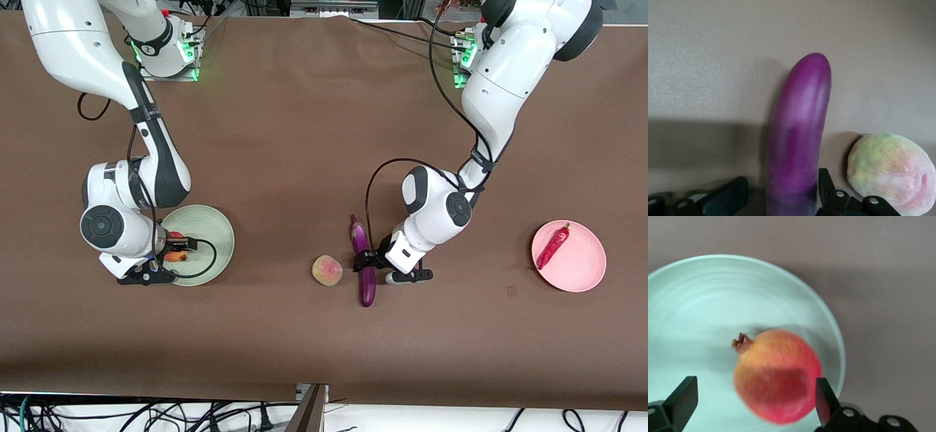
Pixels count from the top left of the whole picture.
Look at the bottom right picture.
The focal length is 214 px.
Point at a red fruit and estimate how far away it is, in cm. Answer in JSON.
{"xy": [777, 383], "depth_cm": 16.7}
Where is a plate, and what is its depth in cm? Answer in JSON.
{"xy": [666, 315], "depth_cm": 20.4}
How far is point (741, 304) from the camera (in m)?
0.209
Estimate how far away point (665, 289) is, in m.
0.192
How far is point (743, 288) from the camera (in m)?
0.204
